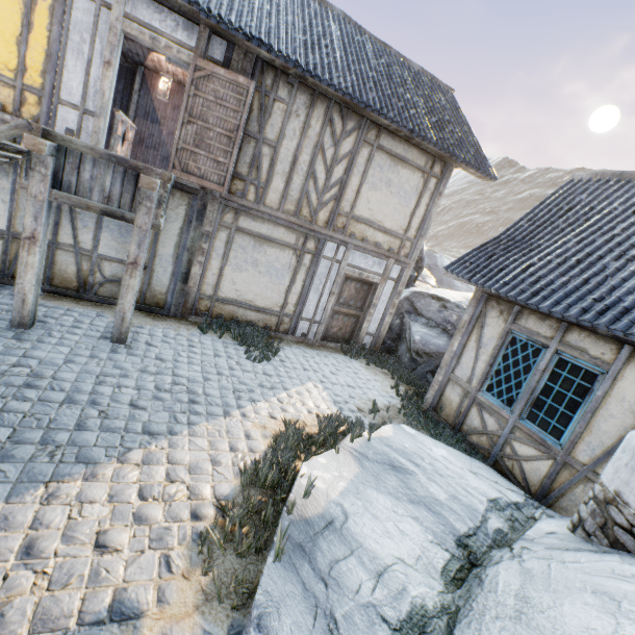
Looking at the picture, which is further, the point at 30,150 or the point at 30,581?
the point at 30,150

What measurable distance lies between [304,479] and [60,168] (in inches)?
218

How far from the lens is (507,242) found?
7060 mm

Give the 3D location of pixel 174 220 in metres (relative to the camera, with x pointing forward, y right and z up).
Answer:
(7.16, -3.10, 2.11)

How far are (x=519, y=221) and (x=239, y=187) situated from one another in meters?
6.30

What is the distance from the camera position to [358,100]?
7.06 m

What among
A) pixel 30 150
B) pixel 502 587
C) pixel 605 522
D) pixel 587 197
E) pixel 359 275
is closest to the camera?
pixel 502 587

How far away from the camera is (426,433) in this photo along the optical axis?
21.8 feet

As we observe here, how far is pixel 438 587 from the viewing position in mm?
2865

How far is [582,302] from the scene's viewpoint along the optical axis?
5.01 meters

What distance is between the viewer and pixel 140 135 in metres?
10.7

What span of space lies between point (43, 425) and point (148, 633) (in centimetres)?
250

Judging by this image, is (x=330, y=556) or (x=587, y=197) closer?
(x=330, y=556)

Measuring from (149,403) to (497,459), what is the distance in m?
5.76

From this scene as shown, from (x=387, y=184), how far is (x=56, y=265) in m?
7.76

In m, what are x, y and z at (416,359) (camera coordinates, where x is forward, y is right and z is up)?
(9.66, 2.86, -1.21)

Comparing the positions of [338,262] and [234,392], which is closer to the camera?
[234,392]

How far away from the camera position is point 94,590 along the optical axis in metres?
2.44

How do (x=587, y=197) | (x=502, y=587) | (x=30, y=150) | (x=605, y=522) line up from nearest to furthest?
(x=502, y=587) < (x=605, y=522) < (x=30, y=150) < (x=587, y=197)

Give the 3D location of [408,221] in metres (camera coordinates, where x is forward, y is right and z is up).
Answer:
(9.20, 2.51, 2.66)

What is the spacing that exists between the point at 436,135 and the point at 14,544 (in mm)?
9965

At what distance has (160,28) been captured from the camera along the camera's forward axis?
19.8ft

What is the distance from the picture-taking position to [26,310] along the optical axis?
5202 mm
